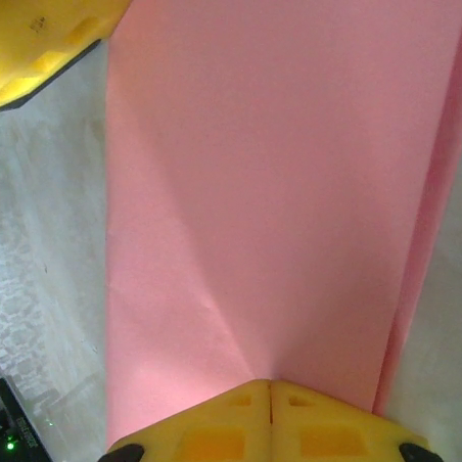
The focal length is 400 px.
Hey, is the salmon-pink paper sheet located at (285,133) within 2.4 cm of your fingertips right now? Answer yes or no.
no
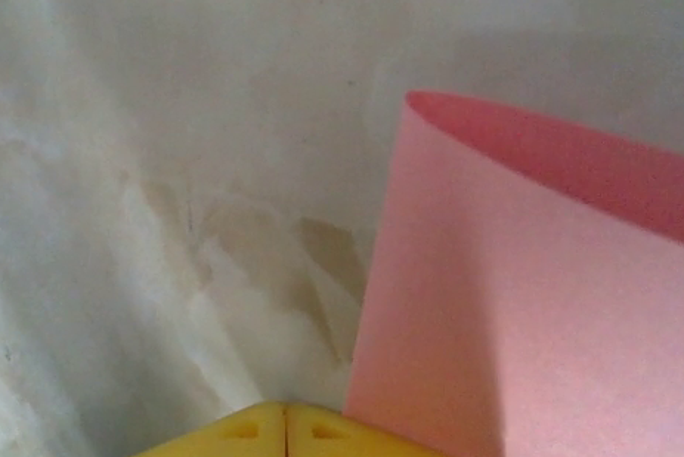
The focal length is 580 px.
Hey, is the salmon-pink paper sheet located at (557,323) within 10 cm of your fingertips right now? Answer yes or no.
yes
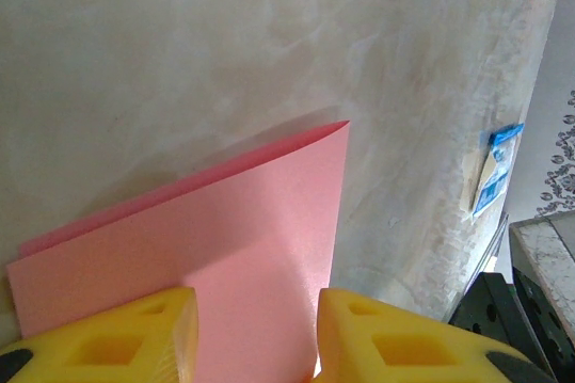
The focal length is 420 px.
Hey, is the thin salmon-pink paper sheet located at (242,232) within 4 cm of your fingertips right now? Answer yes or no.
yes
